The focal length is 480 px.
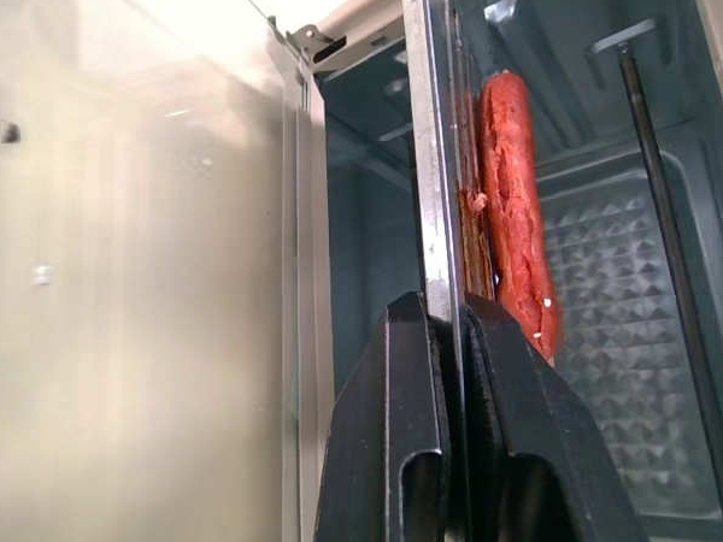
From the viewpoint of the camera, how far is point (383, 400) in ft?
0.211

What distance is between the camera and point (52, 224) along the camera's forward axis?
0.143m

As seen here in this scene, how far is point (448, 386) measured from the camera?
7.4 centimetres

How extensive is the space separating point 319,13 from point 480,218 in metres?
0.154

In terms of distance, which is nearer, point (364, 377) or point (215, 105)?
point (364, 377)

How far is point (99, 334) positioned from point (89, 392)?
1.8 centimetres

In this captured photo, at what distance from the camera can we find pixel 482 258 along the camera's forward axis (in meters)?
0.113

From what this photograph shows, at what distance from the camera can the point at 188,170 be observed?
0.202 meters

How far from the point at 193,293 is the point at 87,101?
78mm

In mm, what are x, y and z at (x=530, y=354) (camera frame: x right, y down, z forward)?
(25, 12, 69)

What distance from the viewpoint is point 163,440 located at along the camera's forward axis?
0.164 m

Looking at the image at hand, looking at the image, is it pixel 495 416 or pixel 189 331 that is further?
pixel 189 331

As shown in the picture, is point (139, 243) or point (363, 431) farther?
point (139, 243)

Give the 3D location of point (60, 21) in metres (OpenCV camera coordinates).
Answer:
(-0.101, -0.084, 0.159)

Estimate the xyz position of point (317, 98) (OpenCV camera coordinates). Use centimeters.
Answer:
(-2.2, -8.5, 23.4)

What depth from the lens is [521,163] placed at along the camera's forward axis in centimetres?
12.6

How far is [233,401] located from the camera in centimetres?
19.7

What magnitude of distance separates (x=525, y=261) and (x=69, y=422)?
5.31 inches

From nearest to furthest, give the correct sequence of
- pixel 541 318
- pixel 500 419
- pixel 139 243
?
1. pixel 500 419
2. pixel 541 318
3. pixel 139 243

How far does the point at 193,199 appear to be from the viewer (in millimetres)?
201

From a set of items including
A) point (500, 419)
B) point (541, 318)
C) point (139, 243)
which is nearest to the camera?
point (500, 419)

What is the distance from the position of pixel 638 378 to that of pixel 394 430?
247 mm

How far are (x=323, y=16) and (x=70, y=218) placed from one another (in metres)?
0.143
